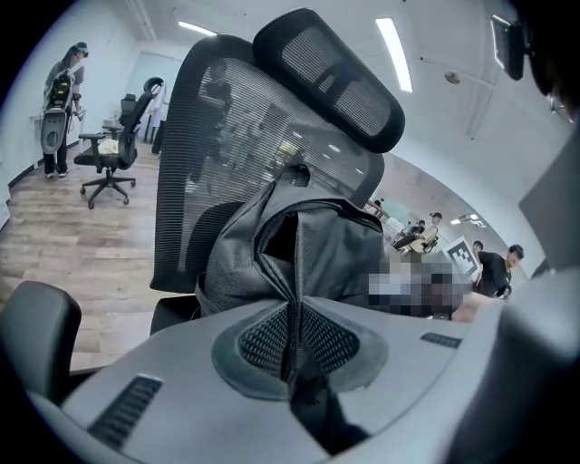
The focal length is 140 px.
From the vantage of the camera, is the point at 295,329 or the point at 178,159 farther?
the point at 178,159

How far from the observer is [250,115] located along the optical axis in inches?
7.08

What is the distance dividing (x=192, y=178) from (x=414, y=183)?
17.095 ft

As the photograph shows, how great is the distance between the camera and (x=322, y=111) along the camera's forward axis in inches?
9.08

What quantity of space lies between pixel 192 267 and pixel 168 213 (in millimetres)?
120

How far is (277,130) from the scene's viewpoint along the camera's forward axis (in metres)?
0.212

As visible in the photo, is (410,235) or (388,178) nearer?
(410,235)

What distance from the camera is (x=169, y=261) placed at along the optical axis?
0.205m

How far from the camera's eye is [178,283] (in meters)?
0.244

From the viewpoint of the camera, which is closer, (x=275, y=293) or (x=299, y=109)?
(x=275, y=293)

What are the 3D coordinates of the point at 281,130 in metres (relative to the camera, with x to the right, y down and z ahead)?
(-0.019, -0.181, 0.214)

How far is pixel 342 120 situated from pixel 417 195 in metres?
4.995

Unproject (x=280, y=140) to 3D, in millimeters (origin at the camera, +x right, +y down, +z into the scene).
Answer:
(-21, -164, 222)

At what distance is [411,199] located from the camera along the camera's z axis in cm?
350.8

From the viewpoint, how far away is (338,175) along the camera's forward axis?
0.312 meters

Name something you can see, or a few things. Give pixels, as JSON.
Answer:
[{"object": "mesh-back office chair", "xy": [213, 136]}]

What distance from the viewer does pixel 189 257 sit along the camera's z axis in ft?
0.739

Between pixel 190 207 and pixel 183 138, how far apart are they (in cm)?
10.9
